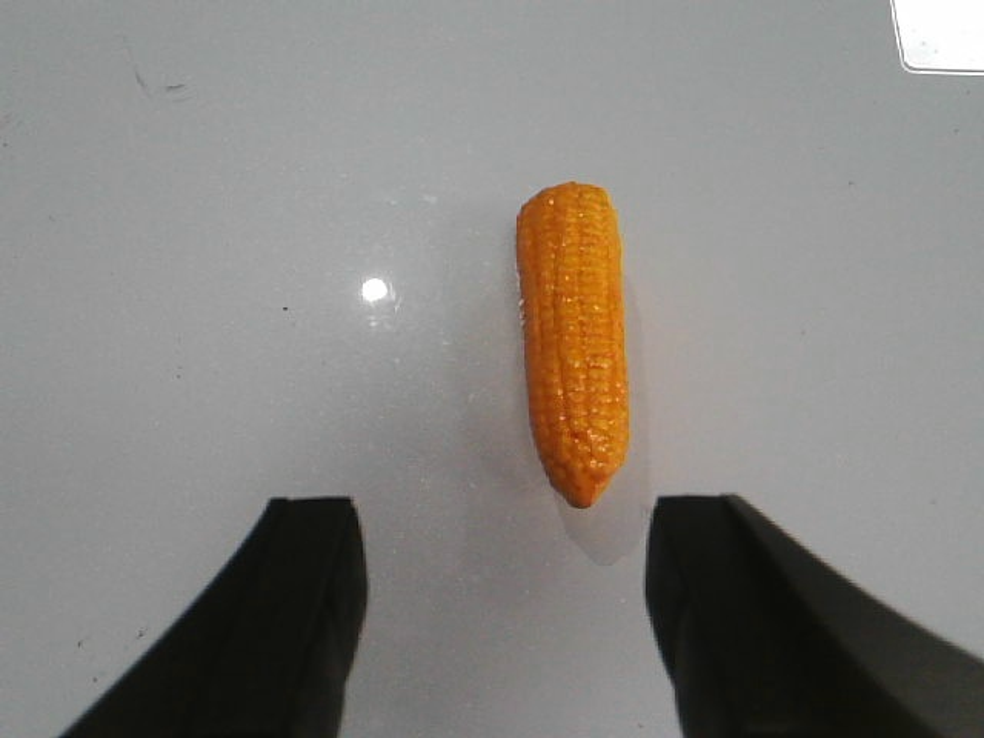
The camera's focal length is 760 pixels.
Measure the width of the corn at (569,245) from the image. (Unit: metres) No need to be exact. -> 0.04 m
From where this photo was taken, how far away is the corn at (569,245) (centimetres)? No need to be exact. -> 30 cm
